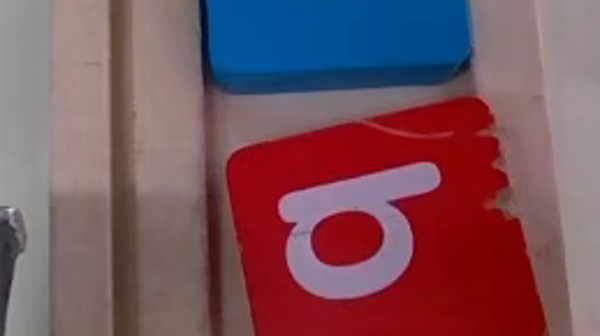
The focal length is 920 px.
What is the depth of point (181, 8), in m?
0.109
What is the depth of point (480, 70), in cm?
10.7
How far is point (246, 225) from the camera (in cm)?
9.9
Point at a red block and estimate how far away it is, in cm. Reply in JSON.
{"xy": [390, 274], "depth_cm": 9.7}
